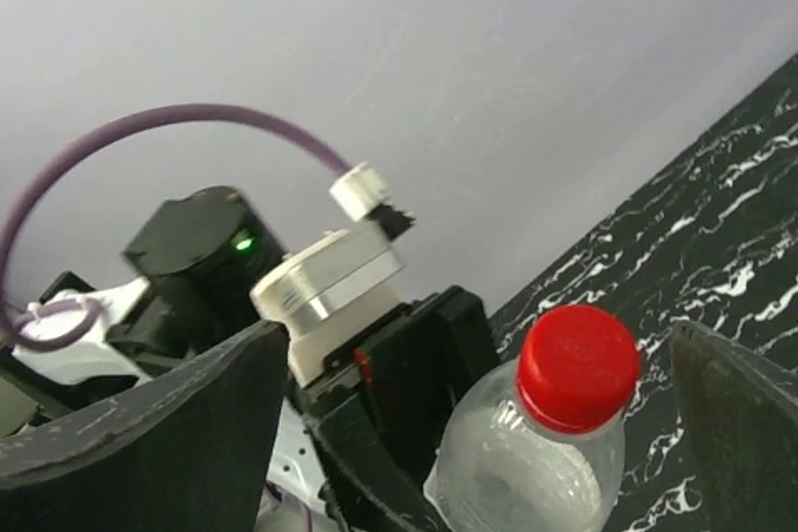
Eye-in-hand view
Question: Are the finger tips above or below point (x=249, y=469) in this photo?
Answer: In the photo, the finger tips are above point (x=249, y=469).

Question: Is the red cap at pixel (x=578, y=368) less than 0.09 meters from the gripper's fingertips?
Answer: Yes.

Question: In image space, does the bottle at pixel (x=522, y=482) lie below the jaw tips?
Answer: Yes.

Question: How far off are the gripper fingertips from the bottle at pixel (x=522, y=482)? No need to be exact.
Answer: The fingertips are 4 inches from the bottle at pixel (x=522, y=482).

